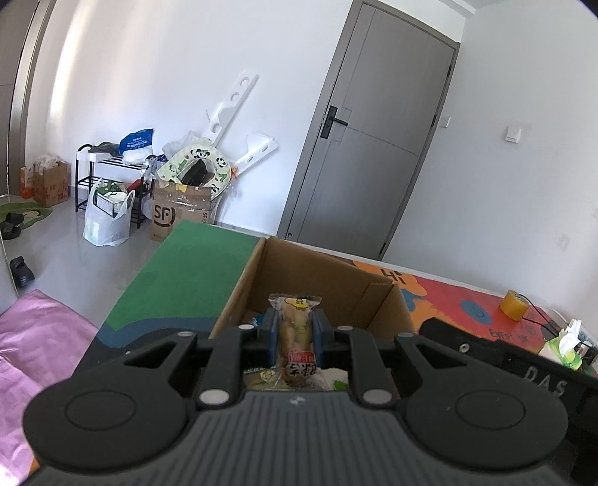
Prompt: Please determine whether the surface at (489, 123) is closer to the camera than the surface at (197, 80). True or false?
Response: true

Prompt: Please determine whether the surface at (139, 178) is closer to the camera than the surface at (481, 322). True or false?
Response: false

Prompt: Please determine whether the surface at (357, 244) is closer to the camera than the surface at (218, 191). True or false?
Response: false

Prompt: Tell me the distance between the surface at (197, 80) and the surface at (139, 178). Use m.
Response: approx 0.75 meters

